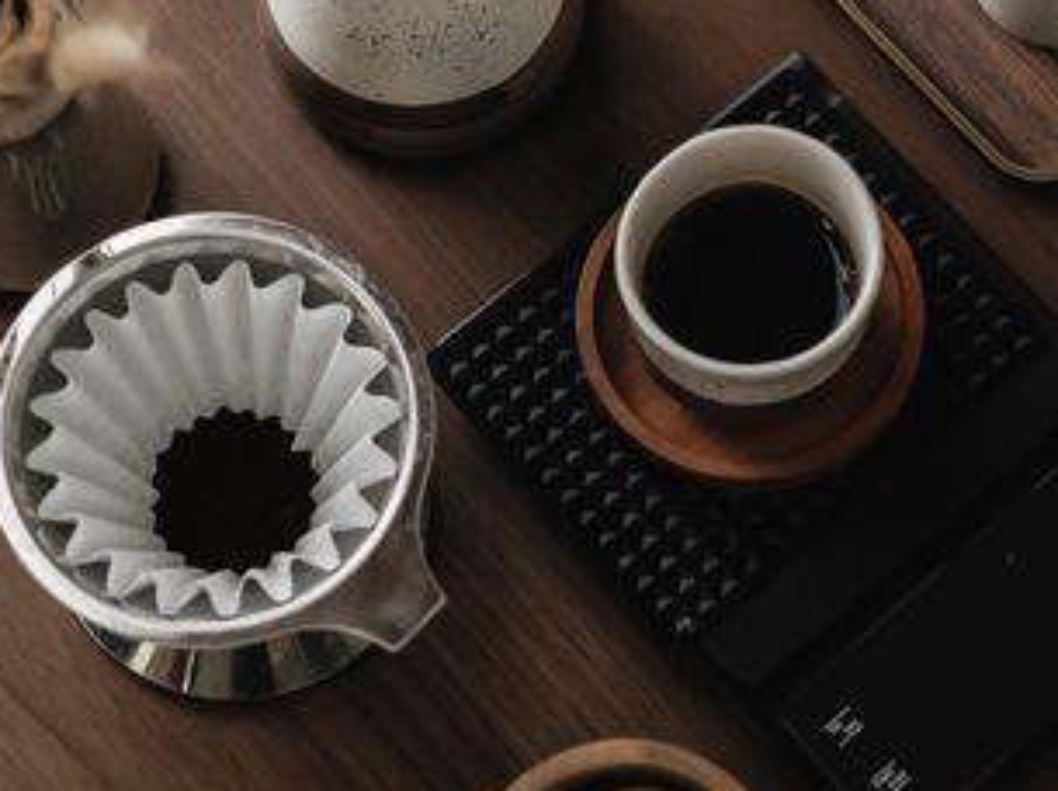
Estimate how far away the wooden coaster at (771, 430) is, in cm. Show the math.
Edges: (575, 344), (923, 344)
Actual span ≈ 11.1 cm
Span in pixels = 923 − 575 = 348 px
Focal length ≈ 2770 px
Depth = focal length × actual span / span in pixels = 2770 × 11.1 / 348 = 88.4 cm
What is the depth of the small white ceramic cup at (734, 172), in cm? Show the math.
Edges: (747, 124), (747, 410)
Actual span ≈ 8.8 cm
Span in pixels = 410 − 124 = 286 px
Depth = focal length × actual span / span in pixels = 2770 × 8.8 / 286 = 85.2 cm
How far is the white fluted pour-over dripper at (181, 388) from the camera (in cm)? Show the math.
Edges: (28, 447), (404, 447)
Actual span ≈ 11.6 cm
Span in pixels = 404 − 28 = 376 px
Depth = focal length × actual span / span in pixels = 2770 × 11.6 / 376 = 85.5 cm
